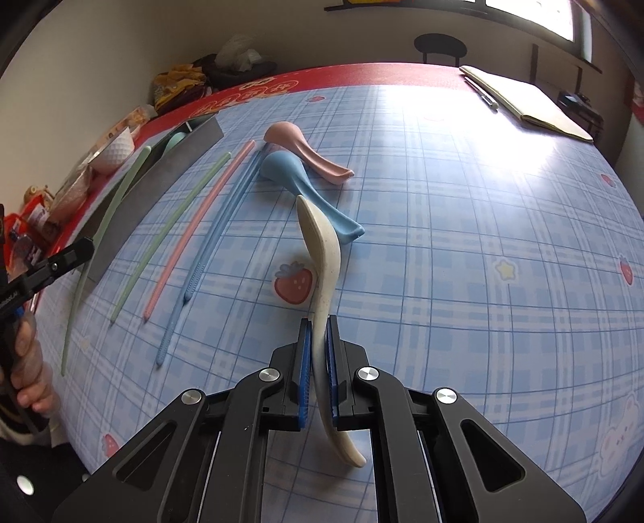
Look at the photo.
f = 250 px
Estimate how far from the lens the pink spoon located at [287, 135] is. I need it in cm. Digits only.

22.1

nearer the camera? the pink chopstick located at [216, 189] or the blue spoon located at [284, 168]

blue spoon

